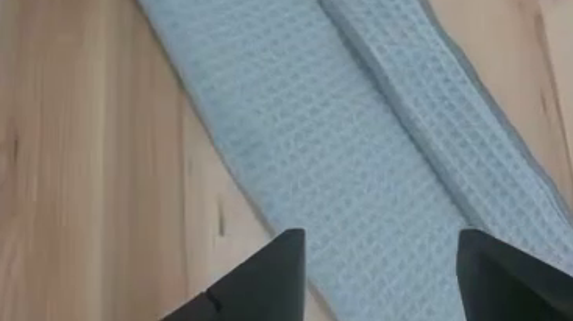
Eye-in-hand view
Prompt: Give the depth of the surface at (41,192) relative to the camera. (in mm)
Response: 219 millimeters

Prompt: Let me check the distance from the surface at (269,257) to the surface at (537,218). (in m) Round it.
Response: 0.24 meters

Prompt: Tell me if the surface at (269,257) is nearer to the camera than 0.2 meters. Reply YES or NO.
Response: YES

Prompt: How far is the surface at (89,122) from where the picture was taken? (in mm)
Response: 231 millimeters

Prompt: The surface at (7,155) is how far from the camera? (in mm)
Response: 219 millimeters

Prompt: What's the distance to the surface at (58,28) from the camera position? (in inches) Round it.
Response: 9 inches

